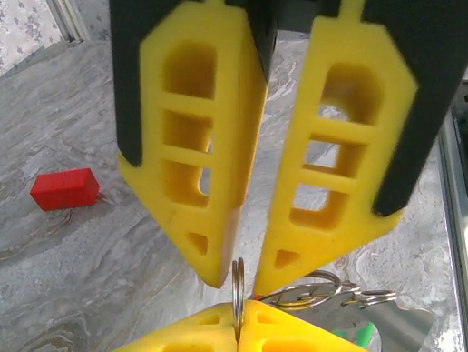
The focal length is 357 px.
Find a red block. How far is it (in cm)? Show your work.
Pixel: (65, 189)
Edges: (63, 171), (67, 208)
Apparent size = sqrt((67 - 63)^2 + (208 - 171)^2) = 37 px
Real size ≈ 4.0 cm
Distance = focal length * real size / apparent size = 357 * 4.0 / 37 = 38.6 cm
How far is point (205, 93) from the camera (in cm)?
7.7
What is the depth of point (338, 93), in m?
0.072
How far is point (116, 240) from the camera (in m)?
0.348
